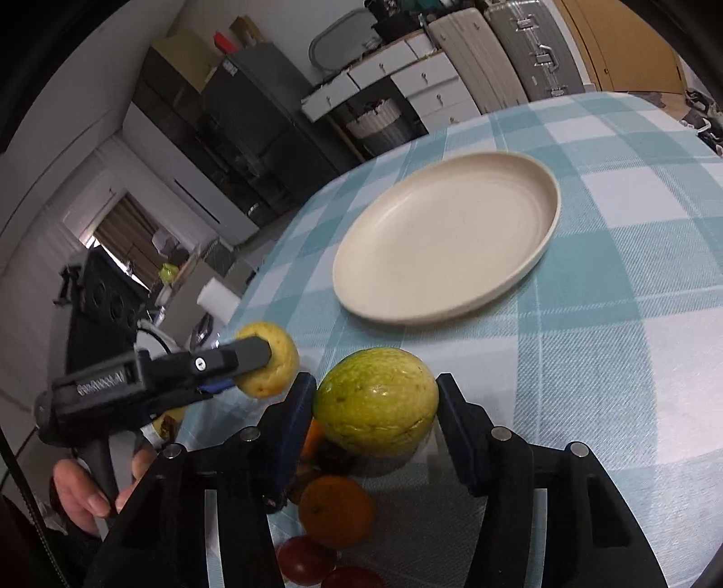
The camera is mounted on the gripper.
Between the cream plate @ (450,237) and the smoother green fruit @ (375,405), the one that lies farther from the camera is the cream plate.
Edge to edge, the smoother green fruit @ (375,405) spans 5 centimetres.
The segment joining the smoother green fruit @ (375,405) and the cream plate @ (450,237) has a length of 16 centimetres.
